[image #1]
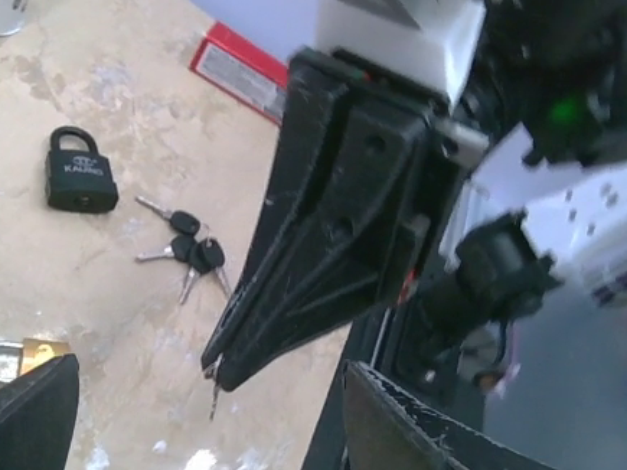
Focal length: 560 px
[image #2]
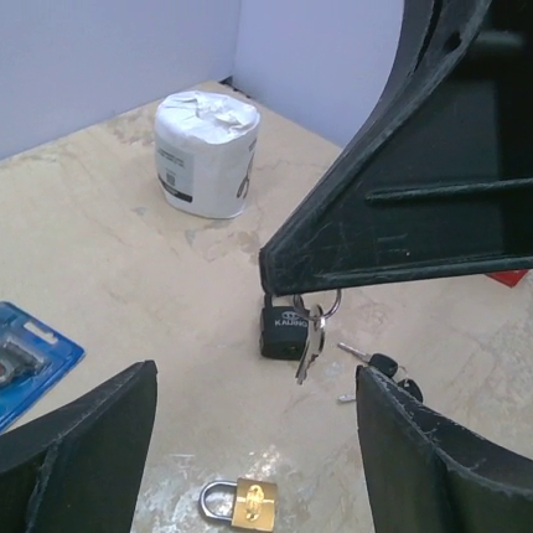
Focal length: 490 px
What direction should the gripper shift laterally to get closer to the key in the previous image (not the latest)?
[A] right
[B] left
[B] left
